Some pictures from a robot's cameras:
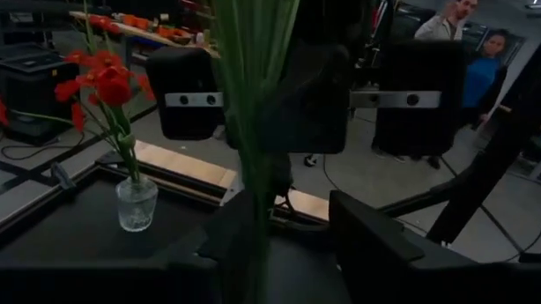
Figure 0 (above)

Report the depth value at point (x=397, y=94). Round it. 16 cm
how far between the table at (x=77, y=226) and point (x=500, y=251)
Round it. 294 cm
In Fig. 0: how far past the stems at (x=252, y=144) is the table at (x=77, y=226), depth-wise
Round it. 38 cm
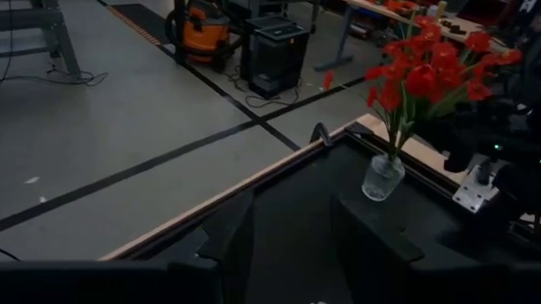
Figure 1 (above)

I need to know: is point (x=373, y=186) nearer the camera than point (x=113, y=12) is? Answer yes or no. Yes
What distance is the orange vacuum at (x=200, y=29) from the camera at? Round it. 266 cm
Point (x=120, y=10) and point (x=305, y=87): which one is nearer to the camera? Point (x=305, y=87)
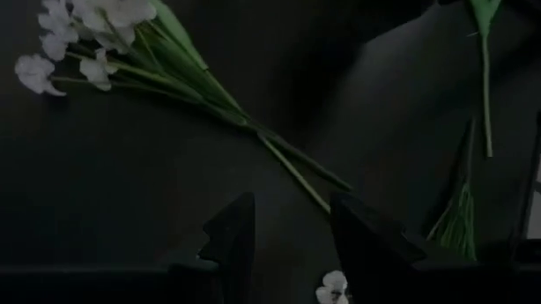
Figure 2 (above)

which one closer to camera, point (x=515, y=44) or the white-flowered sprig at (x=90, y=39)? The white-flowered sprig at (x=90, y=39)
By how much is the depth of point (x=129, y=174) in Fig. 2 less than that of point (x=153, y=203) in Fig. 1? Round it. 135 cm
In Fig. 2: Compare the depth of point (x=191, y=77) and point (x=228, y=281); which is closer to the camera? Point (x=228, y=281)
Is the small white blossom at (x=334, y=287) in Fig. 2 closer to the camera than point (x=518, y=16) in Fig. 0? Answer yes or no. Yes
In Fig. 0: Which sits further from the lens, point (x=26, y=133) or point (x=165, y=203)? Point (x=26, y=133)
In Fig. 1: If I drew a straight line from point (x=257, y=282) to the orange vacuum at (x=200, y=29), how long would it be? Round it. 267 cm
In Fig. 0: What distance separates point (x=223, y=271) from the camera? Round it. 6 cm
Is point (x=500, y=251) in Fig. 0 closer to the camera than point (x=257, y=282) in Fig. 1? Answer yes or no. No
